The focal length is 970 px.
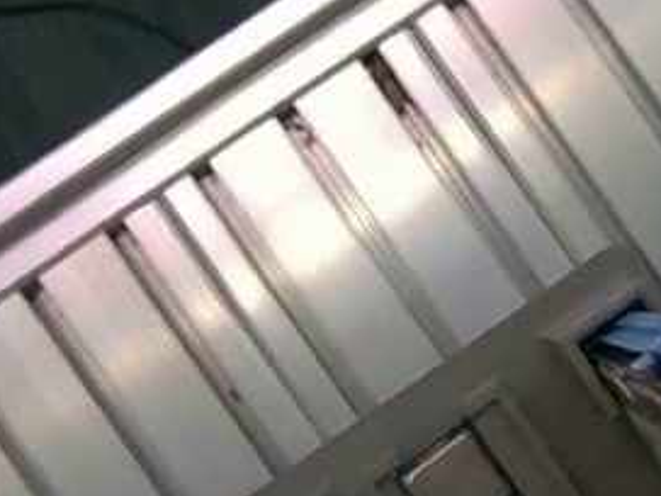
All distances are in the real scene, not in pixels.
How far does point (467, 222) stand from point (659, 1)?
11.8 cm

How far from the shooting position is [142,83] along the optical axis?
4.142ft

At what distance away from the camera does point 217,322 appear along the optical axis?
0.387m

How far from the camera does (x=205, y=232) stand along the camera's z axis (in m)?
0.389

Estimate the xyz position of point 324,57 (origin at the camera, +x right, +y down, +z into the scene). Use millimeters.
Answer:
(-1, -75, 386)

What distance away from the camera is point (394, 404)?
368 mm

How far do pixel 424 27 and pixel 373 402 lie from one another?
149mm

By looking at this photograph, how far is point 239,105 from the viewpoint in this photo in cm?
38.9

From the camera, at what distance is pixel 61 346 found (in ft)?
1.299

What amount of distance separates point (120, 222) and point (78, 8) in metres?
0.955

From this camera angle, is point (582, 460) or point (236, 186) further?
point (236, 186)

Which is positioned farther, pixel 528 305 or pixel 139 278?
pixel 139 278

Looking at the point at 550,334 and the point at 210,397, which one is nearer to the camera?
the point at 550,334

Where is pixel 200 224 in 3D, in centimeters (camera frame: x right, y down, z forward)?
(-4.9, -0.9, 39.0)

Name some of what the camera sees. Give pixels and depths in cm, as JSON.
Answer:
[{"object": "processor chip", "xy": [455, 492], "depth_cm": 35.4}]

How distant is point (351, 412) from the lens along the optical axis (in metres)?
0.377

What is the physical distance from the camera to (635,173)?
14.53 inches

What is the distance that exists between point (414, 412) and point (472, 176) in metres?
0.094
